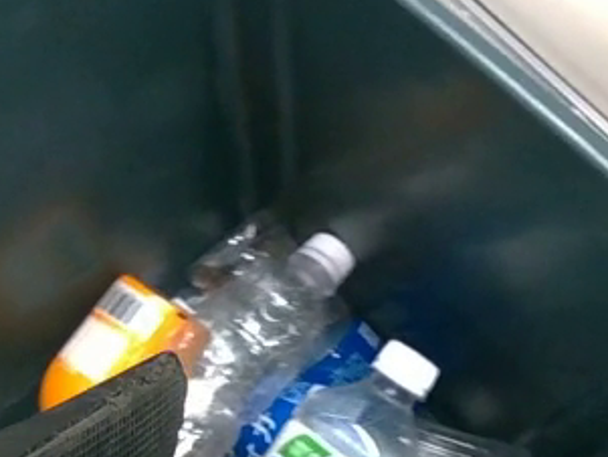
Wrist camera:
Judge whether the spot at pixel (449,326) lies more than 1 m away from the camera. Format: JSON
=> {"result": false}
